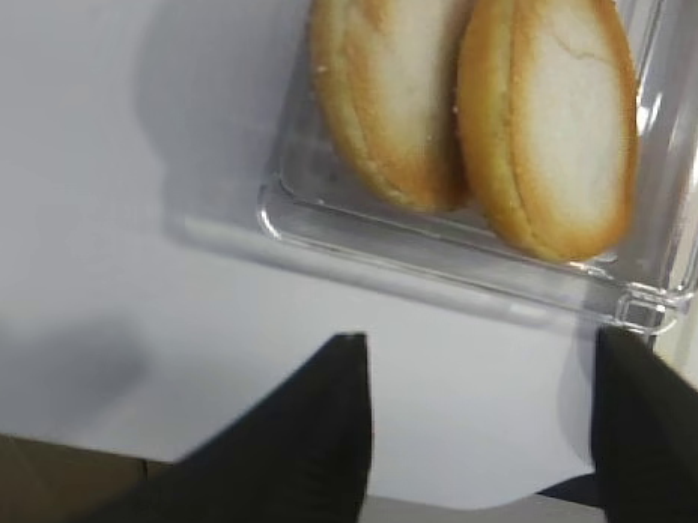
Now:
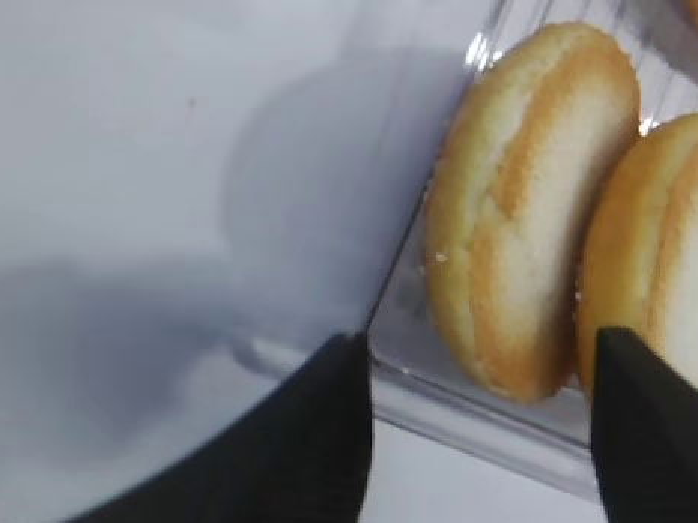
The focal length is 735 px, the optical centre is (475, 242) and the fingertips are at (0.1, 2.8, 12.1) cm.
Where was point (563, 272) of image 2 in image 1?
[442, 96]
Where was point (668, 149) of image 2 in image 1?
out of view
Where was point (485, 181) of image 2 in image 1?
out of view
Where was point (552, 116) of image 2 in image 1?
out of view
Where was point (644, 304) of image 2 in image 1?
[505, 96]
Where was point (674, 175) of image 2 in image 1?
out of view
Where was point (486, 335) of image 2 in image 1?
[375, 139]
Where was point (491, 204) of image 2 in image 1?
[357, 13]
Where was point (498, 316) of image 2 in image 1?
[384, 123]
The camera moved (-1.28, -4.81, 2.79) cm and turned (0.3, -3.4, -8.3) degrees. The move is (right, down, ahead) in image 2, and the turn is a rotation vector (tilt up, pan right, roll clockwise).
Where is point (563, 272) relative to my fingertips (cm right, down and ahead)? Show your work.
Match in image 1: (442, 96)
Lens distortion: small
With the camera's turn undone = (442, 96) rotated by (-0.3, 3.4, 8.3) degrees = (507, 100)
Disparity in y = 100 - 272 = -172 px
Pixels from centre = 100 - 242 = -142 px
Depth = (focal length * move down - pixels from centre * move ahead) / disparity = (735 * (-4.81) - (-142) * 2.79) / (-172) = (-3535.35 - (-396.18)) / (-172) = -3139.17 / (-172) = 18.3 cm
Right of the camera = (x - centre x) * depth / focal length = (563 - 475) * 18.3 / 735 = 2.2 cm
Down from the camera = (y - centre y) * depth / focal length = (272 - 242) * 18.3 / 735 = 0.7 cm
From the fingertips = (right, down, depth) - fingertips = (2.2, 0.7, 18.3) - (0.1, 2.8, 12.1) = (2.1, -2.1, 6.2) cm
Would closing now pinch that exact spot? no
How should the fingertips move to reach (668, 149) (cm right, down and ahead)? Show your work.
Match in image 1: out of view, so can't triangulate
Depth by eye ≈ 17.2 cm
Right of the camera = (x - centre x) * depth / focal length = (668 - 475) * 17.2 / 735 = 4.5 cm
Down from the camera = (y - centre y) * depth / focal length = (149 - 242) * 17.2 / 735 = -2.2 cm
From the fingertips = (right, down, depth) - fingertips = (4.5, -2.2, 17.2) - (0.1, 2.8, 12.1) = (4.4, -5.0, 5.1) cm
Would closing now pinch that exact spot? no
